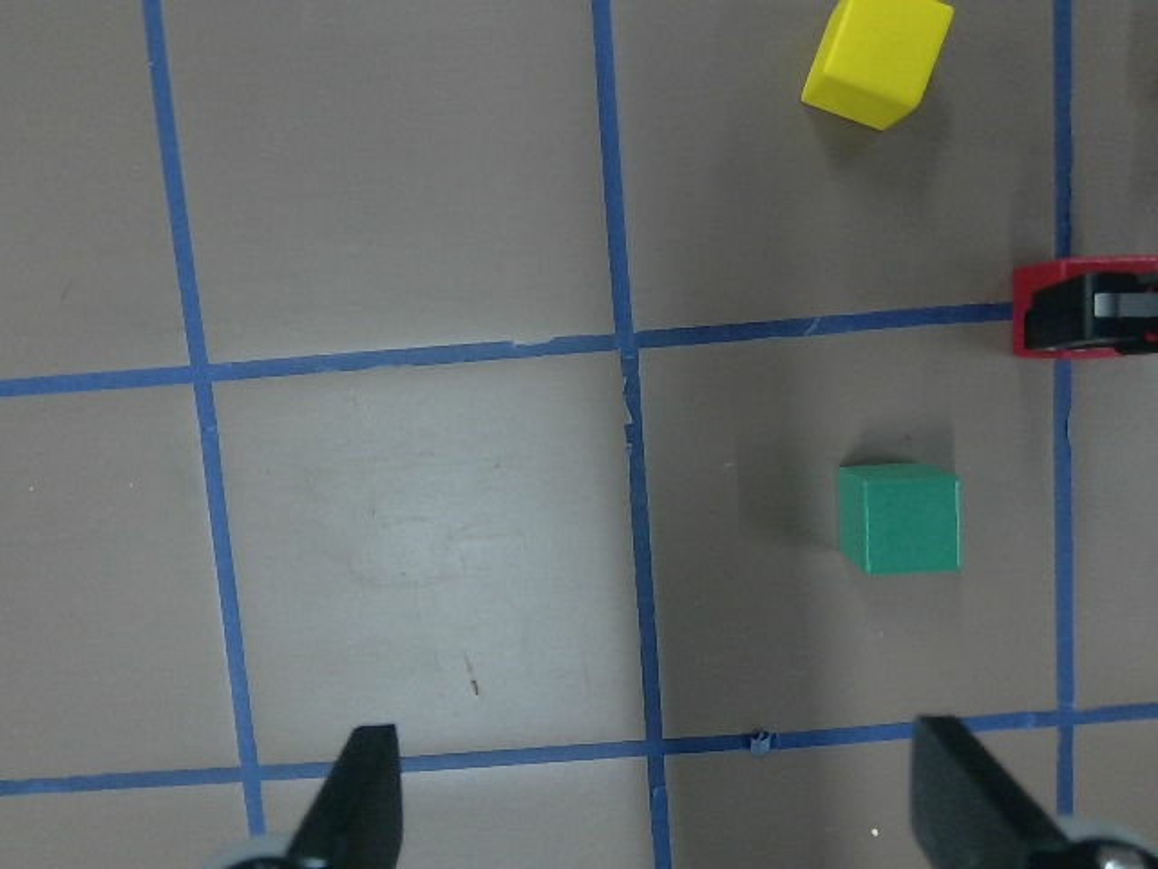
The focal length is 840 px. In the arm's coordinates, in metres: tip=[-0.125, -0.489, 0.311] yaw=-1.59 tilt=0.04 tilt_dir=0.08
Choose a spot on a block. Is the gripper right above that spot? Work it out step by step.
Block: pixel (871, 73)
Spot straight below the gripper: (612, 498)
Error right in the image ≈ 0.125 m
Error up in the image ≈ 0.209 m
Image right, in the arm's axes = (cos(yaw), sin(yaw)) = (cos(-1.59), sin(-1.59)) = (-0.019, -1.000)
Image up, in the arm's axes = (-sin(yaw), cos(yaw)) = (1.000, -0.019)
Move = error right × image right + error up × image up = 0.125 × (-0.019, -1.000) + 0.209 × (1.000, -0.019) = (0.207, -0.129) m
Target = tip + move = (-0.125, -0.489) + (0.207, -0.129) = (0.082, -0.618) m
Length of the move = √(0.207² + (-0.129)²) = 0.244 m
Lined up (within 0.02 m)? 0.244 ≥ 0.02, so no
